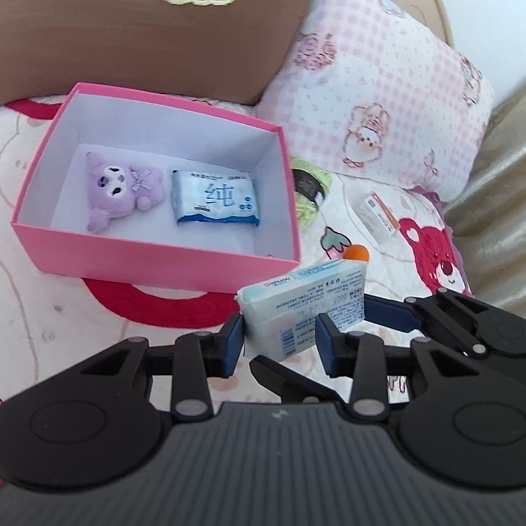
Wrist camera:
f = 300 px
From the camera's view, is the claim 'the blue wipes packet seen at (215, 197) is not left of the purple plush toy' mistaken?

no

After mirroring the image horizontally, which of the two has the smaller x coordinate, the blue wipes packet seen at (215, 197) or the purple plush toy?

the blue wipes packet

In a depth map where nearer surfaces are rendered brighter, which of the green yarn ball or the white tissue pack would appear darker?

the green yarn ball

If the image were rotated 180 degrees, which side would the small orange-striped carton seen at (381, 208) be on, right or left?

left

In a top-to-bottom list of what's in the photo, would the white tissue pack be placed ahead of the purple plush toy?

no

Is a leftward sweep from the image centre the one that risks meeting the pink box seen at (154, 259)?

yes

